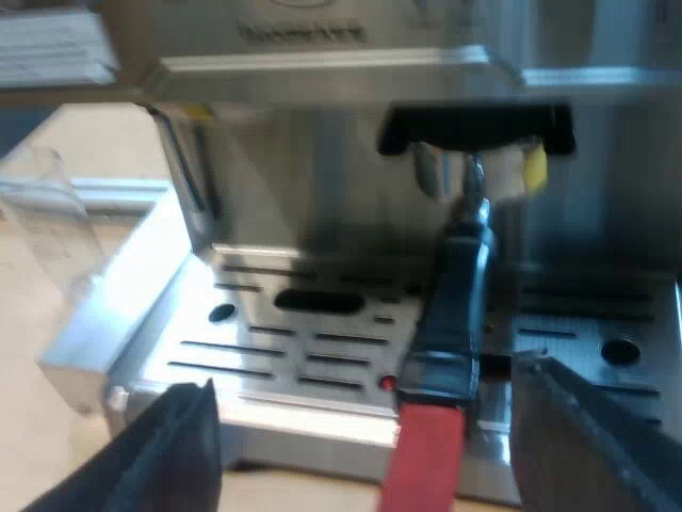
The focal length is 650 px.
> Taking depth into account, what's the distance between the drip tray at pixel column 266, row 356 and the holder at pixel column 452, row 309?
16.0 centimetres
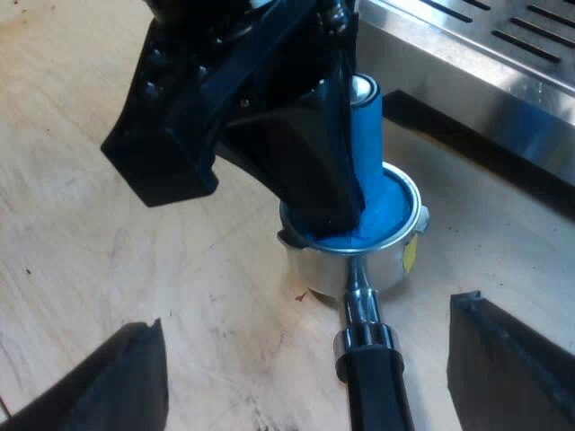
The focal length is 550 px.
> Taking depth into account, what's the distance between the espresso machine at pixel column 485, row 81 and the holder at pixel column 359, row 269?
11.2 centimetres
